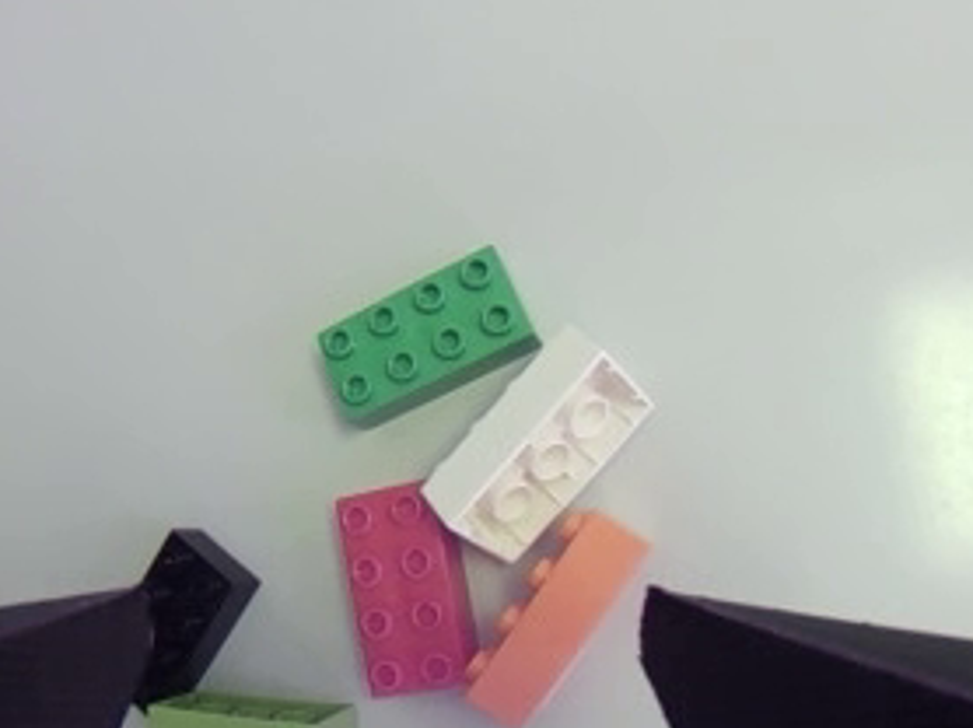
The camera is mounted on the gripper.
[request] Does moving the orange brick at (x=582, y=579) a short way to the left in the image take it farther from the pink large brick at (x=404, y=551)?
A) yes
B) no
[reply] B
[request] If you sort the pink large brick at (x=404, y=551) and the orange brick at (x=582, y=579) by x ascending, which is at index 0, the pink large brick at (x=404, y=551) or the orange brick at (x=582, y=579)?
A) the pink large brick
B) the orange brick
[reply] A
